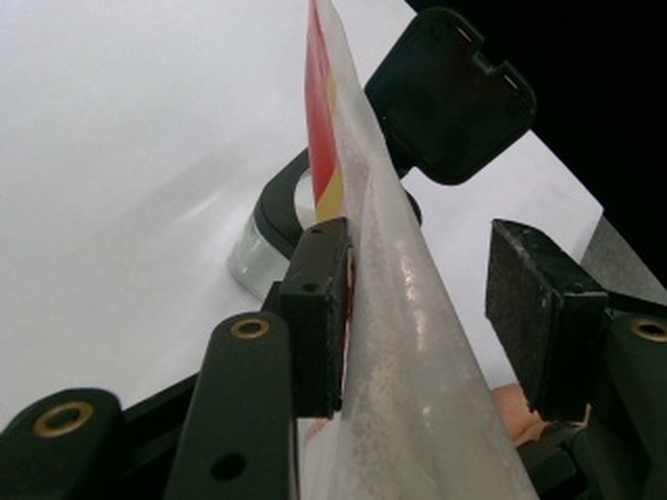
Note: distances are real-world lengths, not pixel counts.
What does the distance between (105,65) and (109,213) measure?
10.2 cm

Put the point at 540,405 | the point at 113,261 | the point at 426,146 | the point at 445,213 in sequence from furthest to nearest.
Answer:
the point at 445,213
the point at 113,261
the point at 426,146
the point at 540,405

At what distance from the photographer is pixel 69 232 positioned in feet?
0.830

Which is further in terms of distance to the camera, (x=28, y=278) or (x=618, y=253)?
(x=618, y=253)

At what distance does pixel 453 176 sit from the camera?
0.767 feet

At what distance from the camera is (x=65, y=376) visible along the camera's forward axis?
22.8 centimetres

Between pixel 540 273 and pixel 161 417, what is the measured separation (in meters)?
0.069

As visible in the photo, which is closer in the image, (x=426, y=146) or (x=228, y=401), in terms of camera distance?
(x=228, y=401)

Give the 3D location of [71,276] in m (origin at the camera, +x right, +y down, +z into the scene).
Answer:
(-0.134, 0.013, 0.246)

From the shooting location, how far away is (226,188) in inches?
11.71

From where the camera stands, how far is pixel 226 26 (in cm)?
34.5

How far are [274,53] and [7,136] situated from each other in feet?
0.603

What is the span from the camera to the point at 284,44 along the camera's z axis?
36.1 cm

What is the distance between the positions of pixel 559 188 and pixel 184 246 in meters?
0.353

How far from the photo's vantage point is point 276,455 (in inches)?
2.06

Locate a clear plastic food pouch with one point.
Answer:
(403, 344)

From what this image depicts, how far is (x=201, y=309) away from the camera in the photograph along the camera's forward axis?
26.4cm

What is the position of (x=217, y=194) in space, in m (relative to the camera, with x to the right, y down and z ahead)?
(-0.072, -0.035, 0.294)
